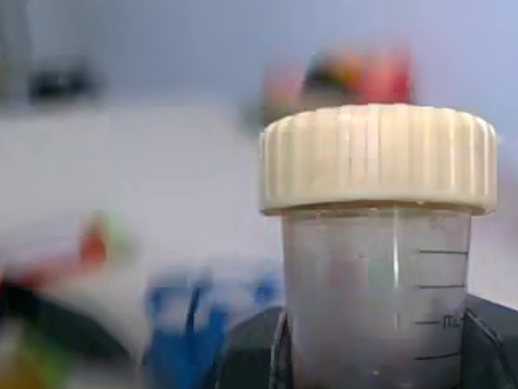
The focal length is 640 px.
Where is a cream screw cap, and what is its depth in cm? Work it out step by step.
Pixel: (378, 154)
Edges: (263, 159), (496, 159)
Apparent span = 496 - 263 = 233 px
Actual span ≈ 3.1 cm
Depth = focal length * actual span / apparent span = 640 * 3.1 / 233 = 8.5 cm
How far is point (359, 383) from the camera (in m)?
0.082
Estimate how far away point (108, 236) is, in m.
0.491
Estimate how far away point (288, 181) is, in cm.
8.3
